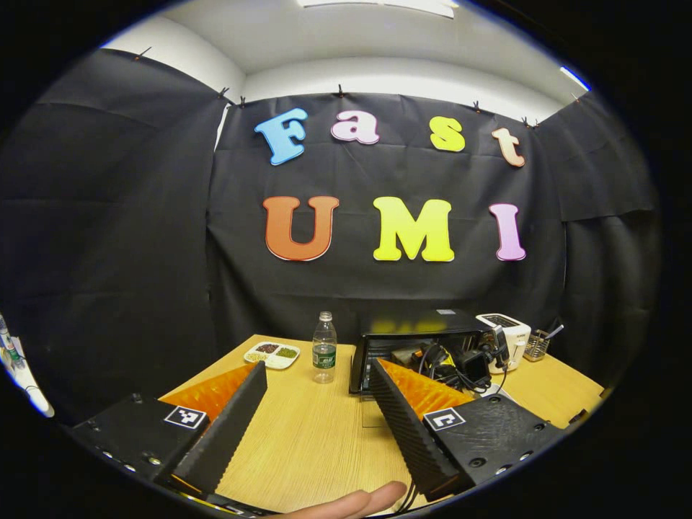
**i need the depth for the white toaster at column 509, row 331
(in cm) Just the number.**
48

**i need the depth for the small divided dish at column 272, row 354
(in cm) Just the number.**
60

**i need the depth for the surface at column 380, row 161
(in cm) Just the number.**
92

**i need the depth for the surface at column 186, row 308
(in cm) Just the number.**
69

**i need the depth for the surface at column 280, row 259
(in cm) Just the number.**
87

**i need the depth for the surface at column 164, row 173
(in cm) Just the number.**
58

